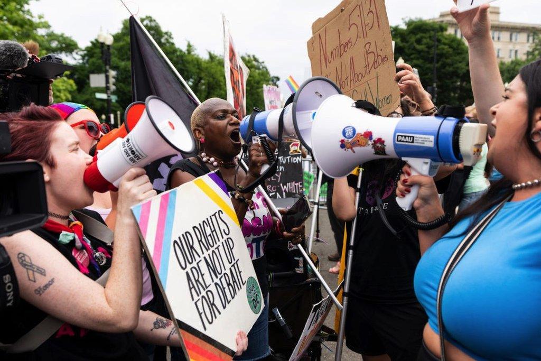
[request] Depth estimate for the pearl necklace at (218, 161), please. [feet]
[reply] 7.7
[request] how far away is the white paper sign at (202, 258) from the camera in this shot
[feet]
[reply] 5.6
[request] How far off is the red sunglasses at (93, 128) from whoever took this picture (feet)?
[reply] 8.1
